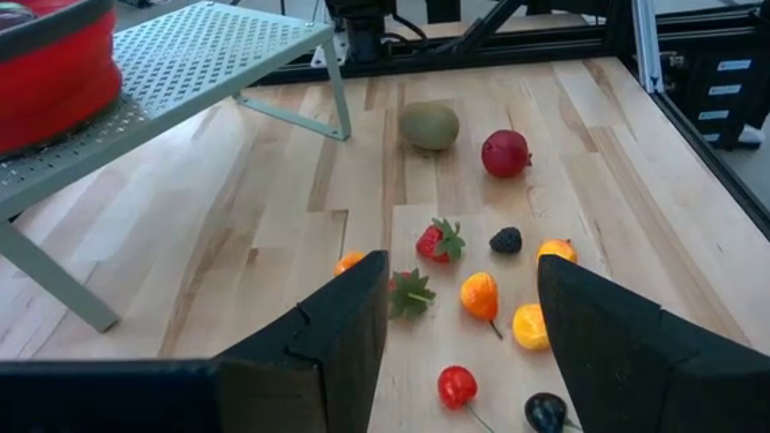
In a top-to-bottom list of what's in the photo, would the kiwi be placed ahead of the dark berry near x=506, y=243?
Yes.
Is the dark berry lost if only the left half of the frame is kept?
Yes.
